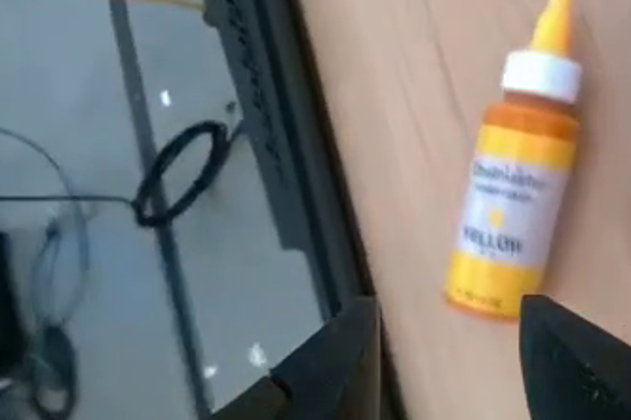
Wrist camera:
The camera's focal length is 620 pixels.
[INFO] fingertip plane to the yellow squeeze bottle at <512, 187>: 10 centimeters
[INFO] the yellow squeeze bottle at <512, 187> side-to-side offset: right 3 centimeters
